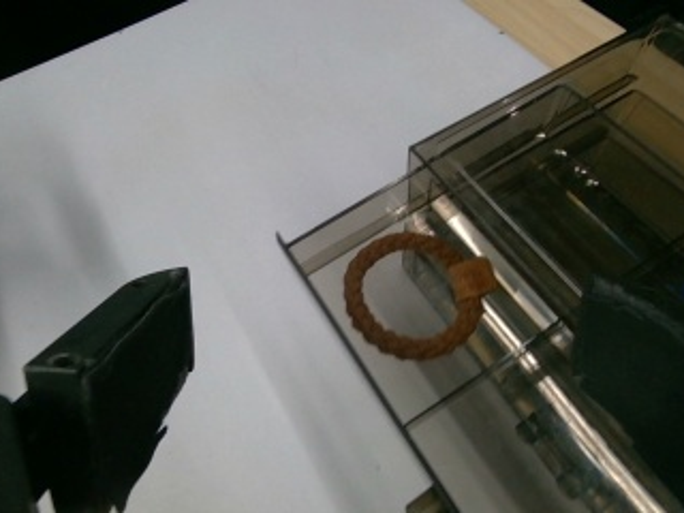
(1) Nearer to camera: the point at x=184, y=458, or the point at x=178, y=122?
Solution: the point at x=184, y=458
(2) Who's farther from the camera here, the point at x=405, y=308 or the point at x=565, y=488?
Solution: the point at x=405, y=308
(3) I need to know if the point at x=125, y=60 is closer than 20 cm to the camera. (Y/N)
Solution: N
